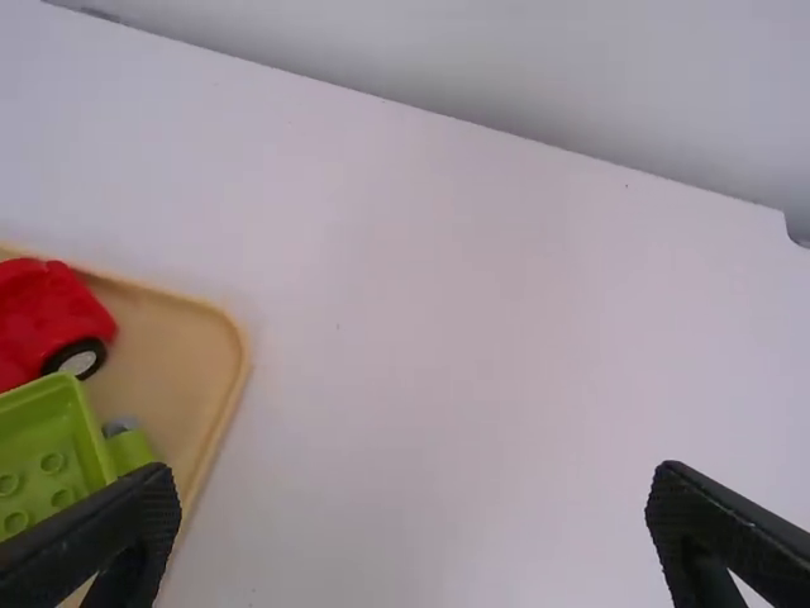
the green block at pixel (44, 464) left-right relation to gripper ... left
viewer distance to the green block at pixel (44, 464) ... 20.0 centimeters
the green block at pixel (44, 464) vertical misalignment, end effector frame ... 7.2 centimeters down
